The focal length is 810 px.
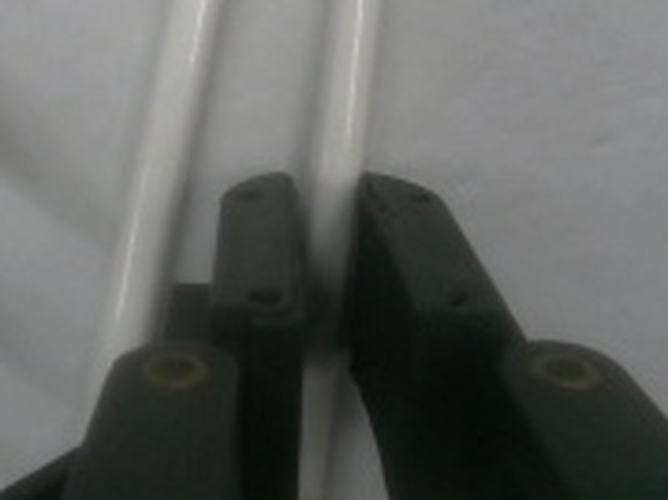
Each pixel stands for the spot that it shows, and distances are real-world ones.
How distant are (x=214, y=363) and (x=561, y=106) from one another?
6.3 centimetres

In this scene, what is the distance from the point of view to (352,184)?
105mm

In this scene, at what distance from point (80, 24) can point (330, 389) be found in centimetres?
5.7

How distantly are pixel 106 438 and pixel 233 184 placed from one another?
0.177 feet

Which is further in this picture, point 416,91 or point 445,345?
point 416,91

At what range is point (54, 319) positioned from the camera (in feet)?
0.369

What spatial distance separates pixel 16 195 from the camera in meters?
0.108

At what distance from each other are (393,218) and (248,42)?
1.46 inches

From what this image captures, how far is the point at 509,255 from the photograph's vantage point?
11.4cm

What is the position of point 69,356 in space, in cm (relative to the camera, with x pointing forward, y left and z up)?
(11.4, 3.8, -1.5)

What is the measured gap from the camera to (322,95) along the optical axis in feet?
0.352

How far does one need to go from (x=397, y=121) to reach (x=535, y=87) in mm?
19

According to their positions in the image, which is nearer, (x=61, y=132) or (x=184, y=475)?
(x=184, y=475)

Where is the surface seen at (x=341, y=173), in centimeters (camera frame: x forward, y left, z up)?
(10.7, -0.1, 1.0)

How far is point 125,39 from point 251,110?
1.9cm

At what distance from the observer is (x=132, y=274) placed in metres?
0.111

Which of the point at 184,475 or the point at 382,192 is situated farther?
the point at 382,192

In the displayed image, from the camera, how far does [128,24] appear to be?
0.341ft

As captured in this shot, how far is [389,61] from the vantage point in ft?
0.351

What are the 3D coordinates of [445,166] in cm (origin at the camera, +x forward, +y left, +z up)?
(11.1, -1.5, 1.1)

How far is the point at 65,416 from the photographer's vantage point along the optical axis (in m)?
0.116
